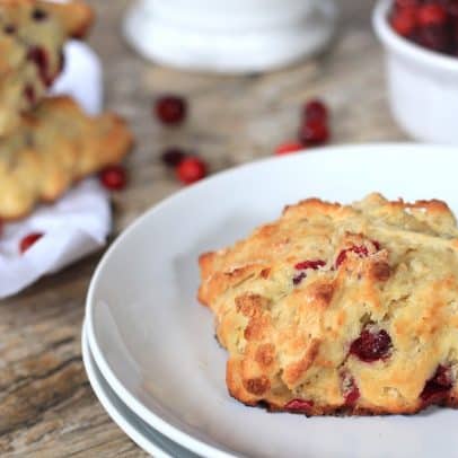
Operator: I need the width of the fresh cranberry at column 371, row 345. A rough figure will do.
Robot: 0.01m
